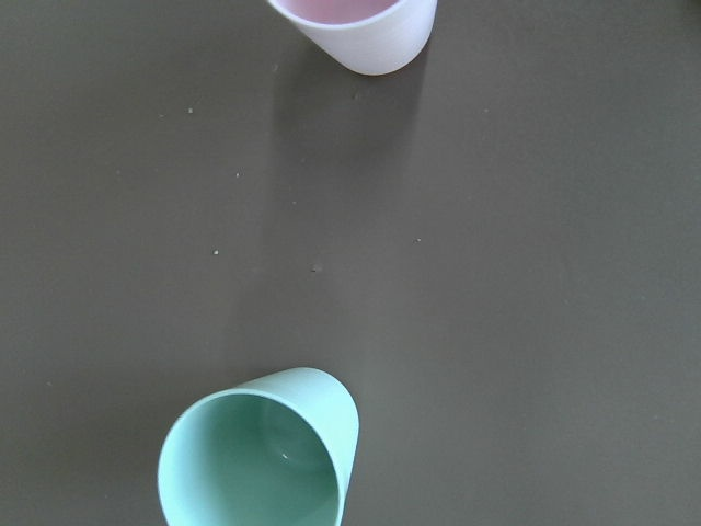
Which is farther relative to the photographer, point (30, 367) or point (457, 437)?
point (30, 367)

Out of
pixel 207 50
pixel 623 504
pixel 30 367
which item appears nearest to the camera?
pixel 623 504

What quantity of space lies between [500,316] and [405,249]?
5.8cm

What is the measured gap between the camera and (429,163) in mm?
259

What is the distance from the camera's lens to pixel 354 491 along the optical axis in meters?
0.271

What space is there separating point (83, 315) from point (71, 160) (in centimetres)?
9.3

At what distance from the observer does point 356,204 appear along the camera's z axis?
0.268 metres

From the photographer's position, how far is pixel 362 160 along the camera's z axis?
0.266m

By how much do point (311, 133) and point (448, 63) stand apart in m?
0.079

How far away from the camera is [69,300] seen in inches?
12.03

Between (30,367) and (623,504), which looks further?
(30,367)

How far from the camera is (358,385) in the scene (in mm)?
269

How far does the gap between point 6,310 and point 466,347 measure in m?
0.281

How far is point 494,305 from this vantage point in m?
0.254

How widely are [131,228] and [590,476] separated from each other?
0.278 meters

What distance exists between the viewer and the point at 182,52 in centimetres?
28.7

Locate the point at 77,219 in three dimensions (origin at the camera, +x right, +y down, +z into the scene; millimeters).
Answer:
(-165, -25, 303)

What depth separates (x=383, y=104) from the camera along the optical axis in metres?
0.264

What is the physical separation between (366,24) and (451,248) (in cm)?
11.8

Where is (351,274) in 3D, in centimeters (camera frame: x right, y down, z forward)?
(0.0, 0.7, 26.9)

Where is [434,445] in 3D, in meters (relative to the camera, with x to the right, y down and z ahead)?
(0.042, 0.095, 0.261)

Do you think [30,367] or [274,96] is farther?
[30,367]

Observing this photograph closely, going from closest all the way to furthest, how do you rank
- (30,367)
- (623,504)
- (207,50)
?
(623,504) < (207,50) < (30,367)
